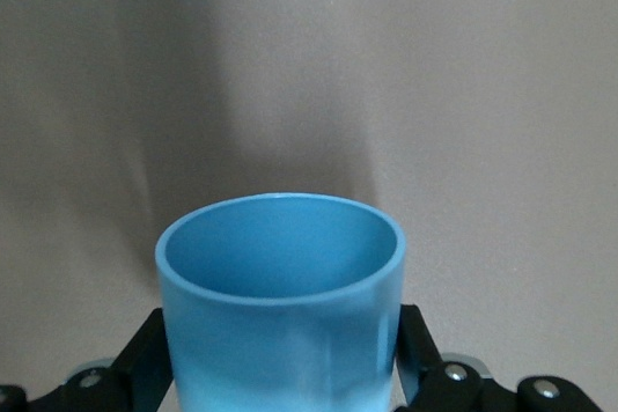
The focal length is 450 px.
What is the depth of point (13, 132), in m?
0.159
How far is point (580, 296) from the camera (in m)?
0.199
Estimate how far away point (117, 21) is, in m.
0.160
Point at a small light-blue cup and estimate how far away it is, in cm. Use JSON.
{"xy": [281, 284], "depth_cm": 17.4}
